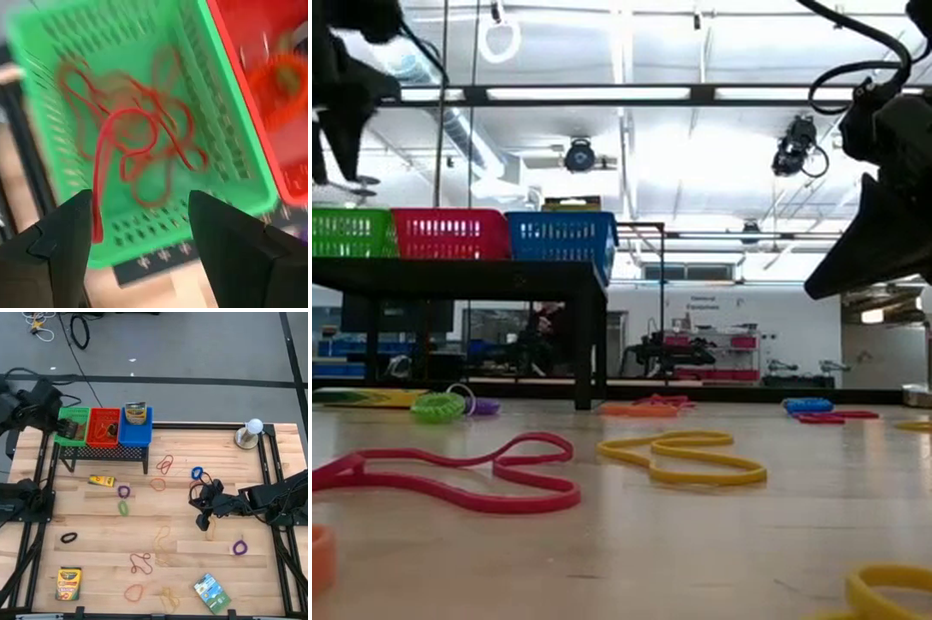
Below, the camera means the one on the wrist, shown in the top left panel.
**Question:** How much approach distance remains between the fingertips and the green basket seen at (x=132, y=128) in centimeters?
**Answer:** 10.5cm

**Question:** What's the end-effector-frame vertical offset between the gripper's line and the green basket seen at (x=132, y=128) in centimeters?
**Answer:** Up 0.4cm

